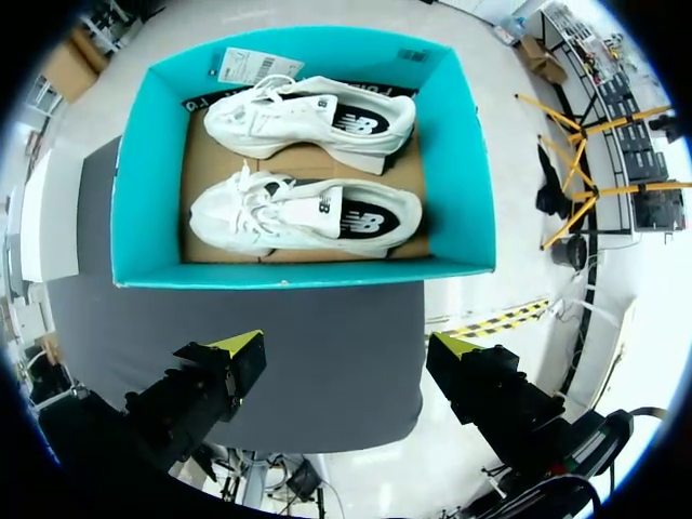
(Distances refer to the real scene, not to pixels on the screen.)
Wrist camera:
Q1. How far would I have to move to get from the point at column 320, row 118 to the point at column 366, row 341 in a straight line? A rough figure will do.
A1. 32 cm

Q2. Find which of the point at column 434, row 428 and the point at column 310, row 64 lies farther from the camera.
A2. the point at column 434, row 428

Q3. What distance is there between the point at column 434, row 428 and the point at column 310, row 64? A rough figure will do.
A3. 198 cm

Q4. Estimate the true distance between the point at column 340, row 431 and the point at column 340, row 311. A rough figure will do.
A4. 26 cm

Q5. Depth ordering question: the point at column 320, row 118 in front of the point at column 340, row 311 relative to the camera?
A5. yes

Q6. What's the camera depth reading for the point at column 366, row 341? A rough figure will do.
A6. 34 cm

